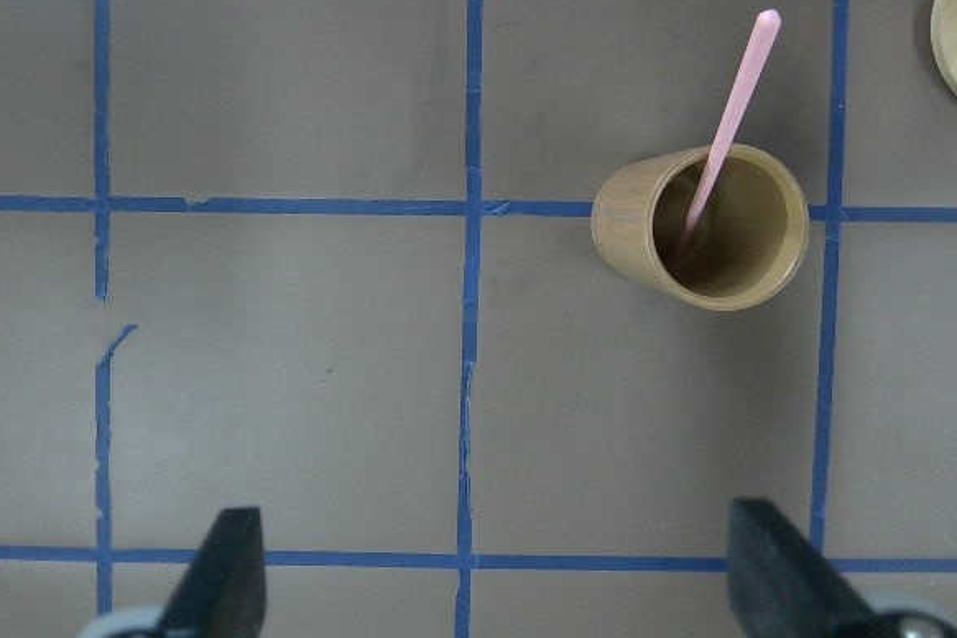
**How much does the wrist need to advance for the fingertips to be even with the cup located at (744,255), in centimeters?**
27.3 cm

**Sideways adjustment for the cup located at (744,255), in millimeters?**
161 mm to the right

